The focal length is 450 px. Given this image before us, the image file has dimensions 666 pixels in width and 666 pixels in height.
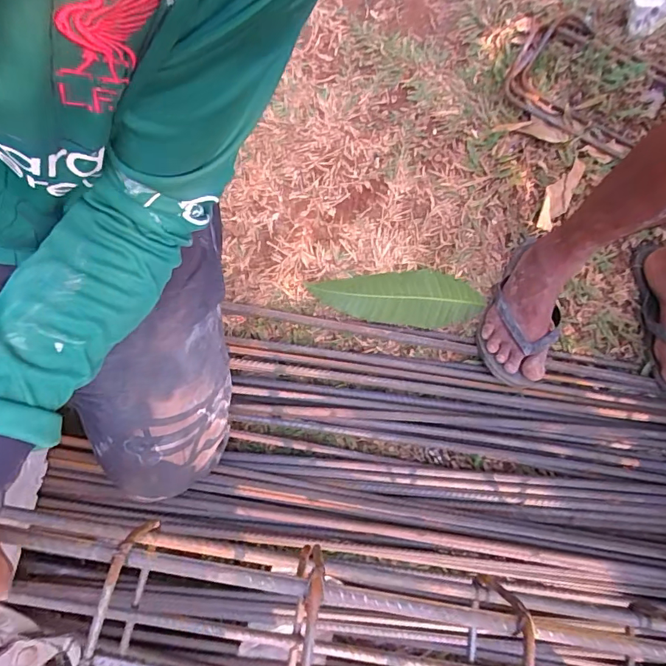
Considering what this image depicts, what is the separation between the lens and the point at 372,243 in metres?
0.77

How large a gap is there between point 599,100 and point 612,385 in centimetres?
48.7

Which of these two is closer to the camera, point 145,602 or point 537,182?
point 145,602

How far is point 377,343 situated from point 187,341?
33.5 cm

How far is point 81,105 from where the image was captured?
8.78 inches

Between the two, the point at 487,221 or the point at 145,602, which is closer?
the point at 145,602

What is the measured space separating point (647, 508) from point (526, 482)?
0.18m

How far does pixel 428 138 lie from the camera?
80.1cm

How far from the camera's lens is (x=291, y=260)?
0.76 meters

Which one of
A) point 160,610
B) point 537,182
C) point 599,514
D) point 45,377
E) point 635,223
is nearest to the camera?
point 45,377

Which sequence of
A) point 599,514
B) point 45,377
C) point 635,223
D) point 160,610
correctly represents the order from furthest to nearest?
point 599,514
point 635,223
point 160,610
point 45,377

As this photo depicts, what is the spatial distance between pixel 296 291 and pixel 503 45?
58.1 cm

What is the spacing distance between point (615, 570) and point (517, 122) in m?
0.72

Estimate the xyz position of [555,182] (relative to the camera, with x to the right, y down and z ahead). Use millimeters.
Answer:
(378, -257, 771)

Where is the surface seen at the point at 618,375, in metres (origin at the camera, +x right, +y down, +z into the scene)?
(0.454, 0.066, 0.736)

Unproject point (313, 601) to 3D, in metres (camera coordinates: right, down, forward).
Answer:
(-0.016, 0.203, 0.346)

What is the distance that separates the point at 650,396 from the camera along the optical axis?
726mm

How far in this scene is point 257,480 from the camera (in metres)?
0.65

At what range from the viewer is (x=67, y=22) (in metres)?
0.18

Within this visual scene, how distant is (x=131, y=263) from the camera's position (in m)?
0.31

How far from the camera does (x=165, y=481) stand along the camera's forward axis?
0.54 m

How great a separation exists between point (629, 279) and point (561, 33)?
46.3 cm

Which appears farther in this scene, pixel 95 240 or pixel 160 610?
pixel 160 610
